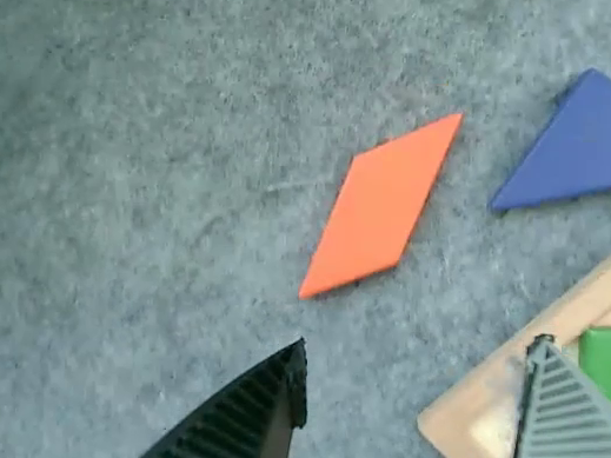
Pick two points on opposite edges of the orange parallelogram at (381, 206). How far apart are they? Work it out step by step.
Actual size: about 2.5 cm
Opposite edges: (341, 188), (416, 222)
Size in the image = sqrt((416 - 341)^2 + (222 - 188)^2) = 82 px
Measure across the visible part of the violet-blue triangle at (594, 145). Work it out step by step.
Actual size: about 3.3 cm
Opposite edges: (581, 75), (603, 190)
Size in the image = sqrt((603 - 581)^2 + (190 - 75)^2) = 117 px
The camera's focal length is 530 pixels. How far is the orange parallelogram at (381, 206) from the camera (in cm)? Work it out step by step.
Depth = focal length * actual size / size in the image = 530 * 2.5 / 82 = 16.2 cm
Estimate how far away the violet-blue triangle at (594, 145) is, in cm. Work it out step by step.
Depth = focal length * actual size / size in the image = 530 * 3.3 / 117 = 14.9 cm
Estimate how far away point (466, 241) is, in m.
0.170
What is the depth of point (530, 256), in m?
0.168
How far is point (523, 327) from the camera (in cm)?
17.2
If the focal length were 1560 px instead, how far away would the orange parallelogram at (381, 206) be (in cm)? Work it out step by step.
Depth = focal length * actual size / size in the image = 1560 * 2.5 / 82 = 47.6 cm
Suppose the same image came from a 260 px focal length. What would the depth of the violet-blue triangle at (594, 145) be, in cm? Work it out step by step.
Depth = focal length * actual size / size in the image = 260 * 3.3 / 117 = 7.3 cm
